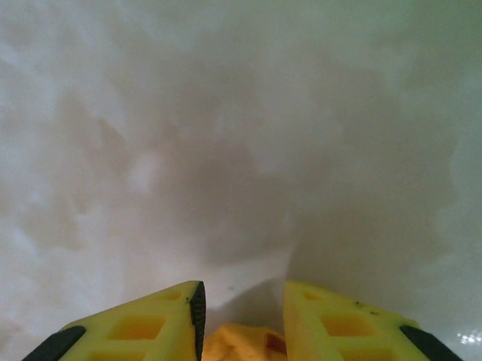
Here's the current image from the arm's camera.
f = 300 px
what correction lines the end effector up with the orange cloth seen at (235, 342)? horizontal and vertical
Give it in metres. Answer in JSON. Positive means right and up.
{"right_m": -0.003, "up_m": -0.018}
